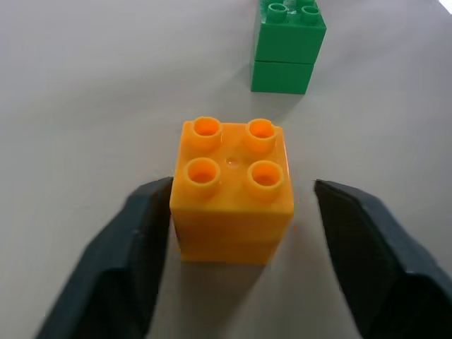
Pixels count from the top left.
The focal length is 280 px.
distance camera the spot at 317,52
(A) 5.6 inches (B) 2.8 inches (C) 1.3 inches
(A) 5.6 inches
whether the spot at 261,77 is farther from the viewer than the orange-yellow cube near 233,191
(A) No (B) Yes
(B) Yes
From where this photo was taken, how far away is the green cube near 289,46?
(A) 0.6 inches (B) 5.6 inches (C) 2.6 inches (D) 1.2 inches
(B) 5.6 inches
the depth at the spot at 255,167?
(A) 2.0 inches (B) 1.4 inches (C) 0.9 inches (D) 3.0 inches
(D) 3.0 inches
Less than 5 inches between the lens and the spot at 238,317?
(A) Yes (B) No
(A) Yes
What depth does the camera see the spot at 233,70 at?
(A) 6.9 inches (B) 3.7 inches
(A) 6.9 inches
